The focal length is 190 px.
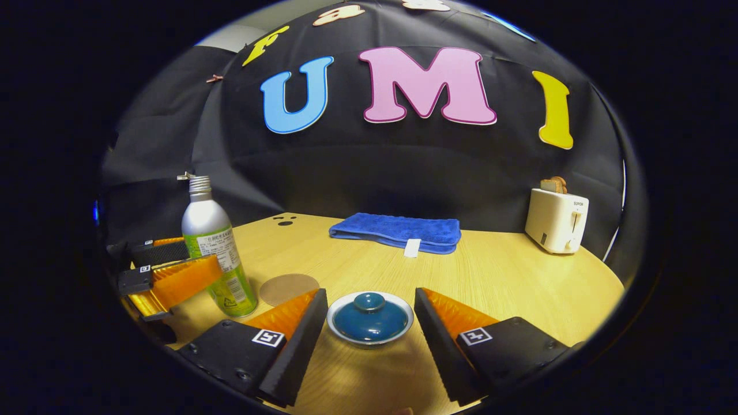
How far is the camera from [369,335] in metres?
0.11

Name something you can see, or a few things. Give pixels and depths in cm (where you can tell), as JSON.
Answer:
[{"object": "blue lidded teacup", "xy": [369, 317], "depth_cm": 12.3}, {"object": "bottle", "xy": [213, 248]}, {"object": "wooden table", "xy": [507, 276], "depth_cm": 25.0}, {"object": "white toaster", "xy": [556, 222]}, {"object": "folded blue towel", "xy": [398, 231], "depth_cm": 50.1}, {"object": "round brown coaster", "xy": [287, 288], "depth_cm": 24.8}]

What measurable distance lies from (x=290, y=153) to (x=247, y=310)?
60.4 cm

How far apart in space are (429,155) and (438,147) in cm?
3.7

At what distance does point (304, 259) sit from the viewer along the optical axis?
0.37 metres

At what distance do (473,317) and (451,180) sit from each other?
18.72 inches

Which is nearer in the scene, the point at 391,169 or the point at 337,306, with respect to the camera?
the point at 337,306

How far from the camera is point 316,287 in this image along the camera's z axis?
0.26 metres

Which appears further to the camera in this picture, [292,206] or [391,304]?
[292,206]

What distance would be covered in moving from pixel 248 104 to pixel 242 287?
2.716 ft

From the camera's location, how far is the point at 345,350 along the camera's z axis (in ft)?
0.47

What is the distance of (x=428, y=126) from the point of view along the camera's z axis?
44.1cm

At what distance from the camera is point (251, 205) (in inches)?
28.74

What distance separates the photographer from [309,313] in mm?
104

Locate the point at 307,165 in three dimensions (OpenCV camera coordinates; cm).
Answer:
(-22.3, -19.3, 60.9)

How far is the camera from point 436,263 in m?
0.35

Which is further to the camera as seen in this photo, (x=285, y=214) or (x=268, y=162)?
(x=285, y=214)

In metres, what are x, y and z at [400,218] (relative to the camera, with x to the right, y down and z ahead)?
(0.100, 0.022, 0.593)
